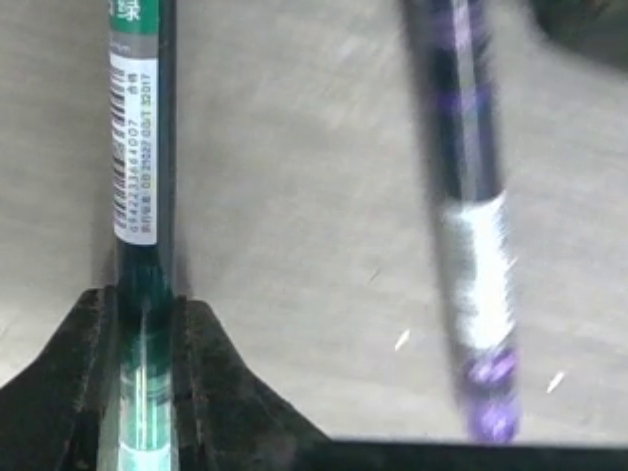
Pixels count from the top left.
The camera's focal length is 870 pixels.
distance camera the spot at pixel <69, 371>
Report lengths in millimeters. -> Relative to the camera, the spot at pixel <69, 371> sits at a depth of 101 mm.
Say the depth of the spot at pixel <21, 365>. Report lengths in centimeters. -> The spot at pixel <21, 365> is at a depth of 15.6 cm.
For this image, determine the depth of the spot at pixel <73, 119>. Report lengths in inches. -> From the viewpoint of this photo, the spot at pixel <73, 119> is 5.1 in away.
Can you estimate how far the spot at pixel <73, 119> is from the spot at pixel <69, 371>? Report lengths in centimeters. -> In the real scene, the spot at pixel <69, 371> and the spot at pixel <73, 119> are separated by 4.6 cm, point to point.
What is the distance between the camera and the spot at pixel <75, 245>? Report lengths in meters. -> In this image, the depth of the spot at pixel <75, 245> is roughly 0.144 m.
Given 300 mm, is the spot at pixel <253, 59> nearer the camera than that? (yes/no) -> yes
